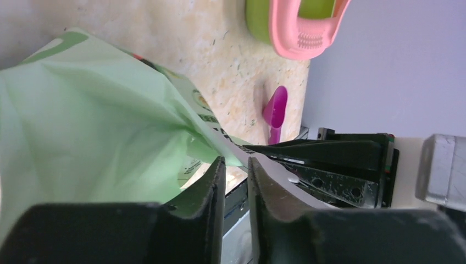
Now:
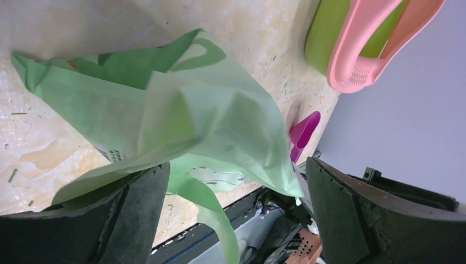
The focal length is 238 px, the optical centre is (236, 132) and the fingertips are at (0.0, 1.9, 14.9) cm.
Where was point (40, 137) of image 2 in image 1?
out of view
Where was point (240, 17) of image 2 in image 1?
[155, 8]
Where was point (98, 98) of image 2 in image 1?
out of view
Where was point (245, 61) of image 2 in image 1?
[180, 52]
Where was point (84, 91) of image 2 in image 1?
out of view
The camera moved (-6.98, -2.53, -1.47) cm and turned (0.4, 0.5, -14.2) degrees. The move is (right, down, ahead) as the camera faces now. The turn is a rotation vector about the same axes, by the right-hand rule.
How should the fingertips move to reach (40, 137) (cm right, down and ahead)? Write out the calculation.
Same point in image 1: out of view, so can't triangulate
Depth by eye ~ 21.3 cm
Right of the camera ~ -17.8 cm
Down from the camera ~ 0.5 cm
Offset = (right, down, depth) - fingertips = (-17.8, 0.5, 21.3) - (0.0, 1.9, 14.9) = (-17.8, -1.4, 6.4) cm
Is that point where the fingertips would close? no
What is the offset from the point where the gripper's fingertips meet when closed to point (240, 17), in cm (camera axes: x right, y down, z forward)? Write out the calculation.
Same point in image 1: (155, 8)
Lens distortion: small
Corrected for the turn = (155, 8) rotated by (-0.4, -0.5, 14.2) degrees = (186, -6)
Parallax in x = 186 - 240 = -54 px
Pixels from centre = 186 - 236 = -50 px
Depth = (focal length * move right - pixels from centre * move ahead) / parallax = (238 * (-6.98) - (-50) * (-1.47)) / (-54) = (-1661.24 - 73.5) / (-54) = -1734.74 / (-54) = 32.1 cm
Right of the camera = (x - centre x) * depth / focal length = (240 - 236) * 32.1 / 238 = 0.5 cm
Down from the camera = (y - centre y) * depth / focal length = (17 - 132) * 32.1 / 238 = -15.5 cm
Offset = (right, down, depth) - fingertips = (0.5, -15.5, 32.1) - (0.0, 1.9, 14.9) = (0.5, -17.4, 17.2) cm
Is that point where the fingertips would close? no
